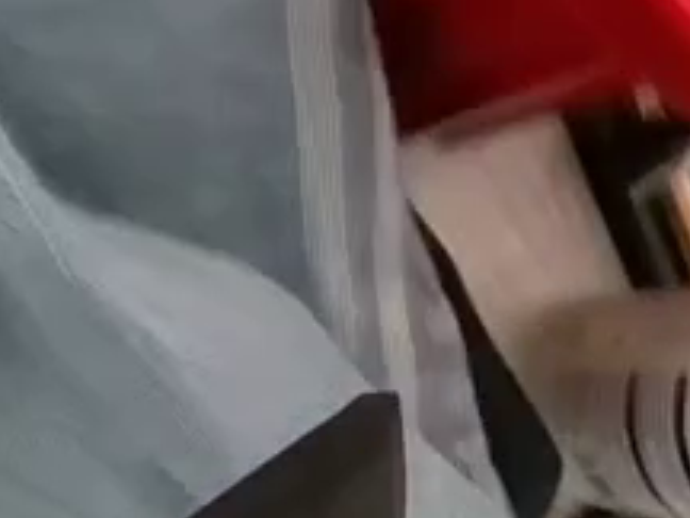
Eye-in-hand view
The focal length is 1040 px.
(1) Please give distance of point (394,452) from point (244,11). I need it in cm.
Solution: 11.2 centimeters
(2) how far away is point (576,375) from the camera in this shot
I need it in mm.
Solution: 312 millimeters
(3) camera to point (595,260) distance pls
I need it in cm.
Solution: 35.0 centimeters
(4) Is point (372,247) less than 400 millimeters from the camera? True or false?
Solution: true
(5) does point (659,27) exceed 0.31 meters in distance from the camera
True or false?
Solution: false
